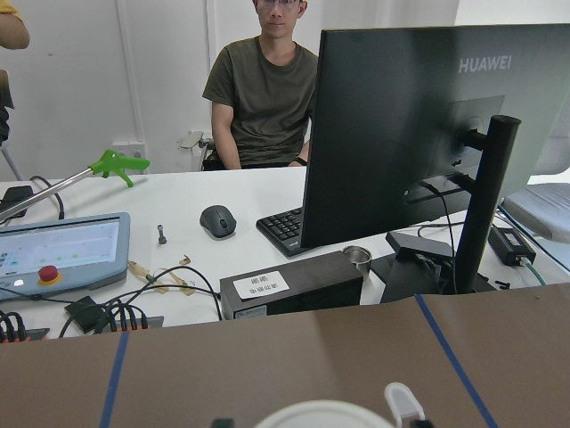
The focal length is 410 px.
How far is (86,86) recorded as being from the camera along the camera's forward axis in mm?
2122

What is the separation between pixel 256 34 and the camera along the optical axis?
2.15m

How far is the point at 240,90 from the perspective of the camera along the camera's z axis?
5.195ft

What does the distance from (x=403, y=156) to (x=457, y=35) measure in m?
0.17

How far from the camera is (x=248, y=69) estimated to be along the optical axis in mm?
1580

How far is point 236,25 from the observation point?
6.923ft

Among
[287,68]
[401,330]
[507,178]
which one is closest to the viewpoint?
[401,330]

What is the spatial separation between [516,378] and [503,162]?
28.8 cm

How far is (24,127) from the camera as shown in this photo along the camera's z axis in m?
2.17

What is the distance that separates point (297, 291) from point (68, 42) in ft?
6.49

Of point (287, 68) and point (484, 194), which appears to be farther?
point (287, 68)

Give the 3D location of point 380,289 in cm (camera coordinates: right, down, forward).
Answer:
(17.5, 14.2, 76.1)

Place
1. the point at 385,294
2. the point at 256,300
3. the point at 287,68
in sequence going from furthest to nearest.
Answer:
the point at 287,68 > the point at 385,294 > the point at 256,300

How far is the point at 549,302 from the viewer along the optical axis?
1.922ft

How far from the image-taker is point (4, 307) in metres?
0.69

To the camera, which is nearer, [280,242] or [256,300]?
[256,300]

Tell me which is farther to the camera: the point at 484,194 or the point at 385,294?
the point at 385,294

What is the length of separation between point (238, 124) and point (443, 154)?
3.639 feet

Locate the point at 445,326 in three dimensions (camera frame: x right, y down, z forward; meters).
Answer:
(0.210, 0.150, 0.542)

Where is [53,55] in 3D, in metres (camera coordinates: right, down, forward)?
(-1.144, -0.773, 2.023)

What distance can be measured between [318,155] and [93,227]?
1.817 feet

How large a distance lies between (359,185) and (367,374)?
26.1cm

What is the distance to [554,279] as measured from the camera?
2.589 feet
